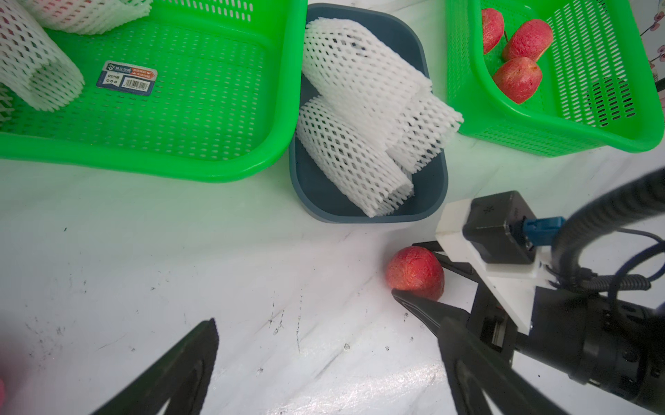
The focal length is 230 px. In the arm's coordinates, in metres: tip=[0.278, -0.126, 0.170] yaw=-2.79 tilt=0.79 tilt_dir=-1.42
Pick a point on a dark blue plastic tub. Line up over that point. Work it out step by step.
Dark blue plastic tub: pixel (430, 191)
Where the gripper would land: (299, 299)
Offset right in the picture ≈ 0.130 m
Offset up in the picture ≈ 0.102 m
Picture right, in the arm's axes = (cos(yaw), sin(yaw)) = (cos(-2.79), sin(-2.79)) = (-0.939, -0.344)
Picture up, in the arm's axes = (-sin(yaw), cos(yaw)) = (0.344, -0.939)
Move = offset right · picture right + offset up · picture up = 0.130 · (-0.939, -0.344) + 0.102 · (0.344, -0.939) = (-0.087, -0.140) m
Target = tip + move = (0.278, -0.126) + (-0.087, -0.140) = (0.191, -0.266) m
Length of the move = √((-0.087)² + (-0.140)²) = 0.165 m
Lined up to begin with (within 0.02 m)? 0.165 ≥ 0.02, so no
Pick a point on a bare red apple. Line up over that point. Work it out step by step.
Bare red apple: pixel (518, 76)
Where the gripper would land: (299, 299)
Offset right in the picture ≈ 0.283 m
Offset up in the picture ≈ 0.265 m
Picture right, in the arm's axes = (cos(yaw), sin(yaw)) = (cos(-2.79), sin(-2.79)) = (-0.939, -0.344)
Picture up, in the arm's axes = (-sin(yaw), cos(yaw)) = (0.344, -0.939)
Move = offset right · picture right + offset up · picture up = 0.283 · (-0.939, -0.344) + 0.265 · (0.344, -0.939) = (-0.175, -0.346) m
Target = tip + move = (0.278, -0.126) + (-0.175, -0.346) = (0.103, -0.472) m
Length of the move = √((-0.175)² + (-0.346)²) = 0.388 m
Lined up to begin with (within 0.02 m)? 0.388 ≥ 0.02, so no
